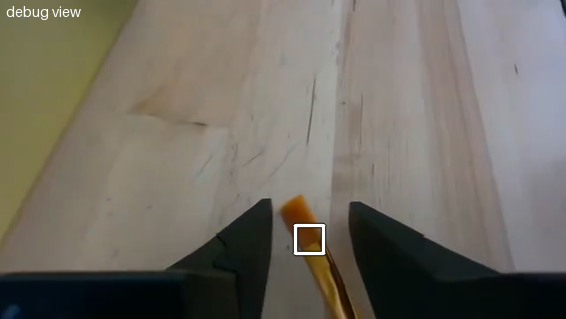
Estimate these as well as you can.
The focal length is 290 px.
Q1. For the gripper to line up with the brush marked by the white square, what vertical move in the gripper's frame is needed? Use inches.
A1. down by 0.3

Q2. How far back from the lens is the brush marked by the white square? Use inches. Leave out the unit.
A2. 4.2

